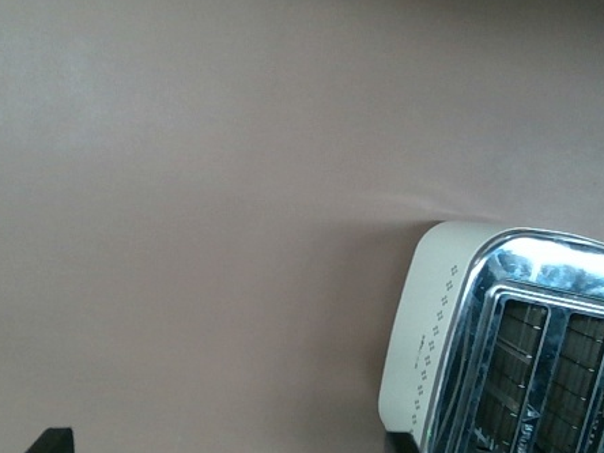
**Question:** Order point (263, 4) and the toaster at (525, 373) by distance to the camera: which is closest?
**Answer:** the toaster at (525, 373)

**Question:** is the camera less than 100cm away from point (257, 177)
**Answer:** yep

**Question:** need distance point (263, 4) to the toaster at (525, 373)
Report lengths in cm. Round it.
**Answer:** 44cm

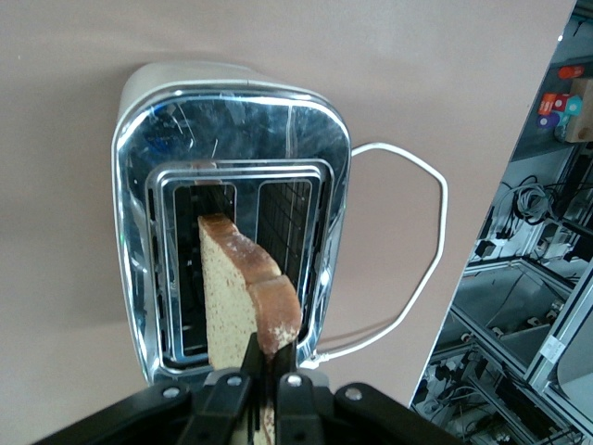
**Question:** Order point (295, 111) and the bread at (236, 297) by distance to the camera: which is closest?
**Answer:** the bread at (236, 297)

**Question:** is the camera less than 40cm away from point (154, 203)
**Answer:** yep

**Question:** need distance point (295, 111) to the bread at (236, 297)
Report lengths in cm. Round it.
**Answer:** 12cm

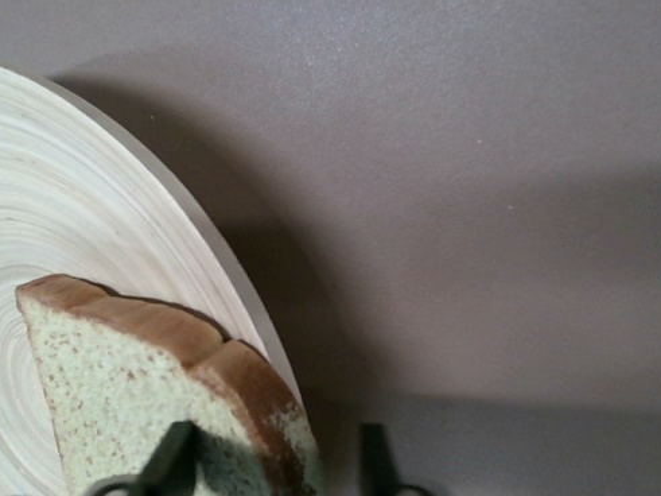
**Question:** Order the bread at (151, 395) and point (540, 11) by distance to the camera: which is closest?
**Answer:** point (540, 11)

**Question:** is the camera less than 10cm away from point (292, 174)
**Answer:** nope

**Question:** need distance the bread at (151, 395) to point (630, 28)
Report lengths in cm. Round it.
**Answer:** 17cm

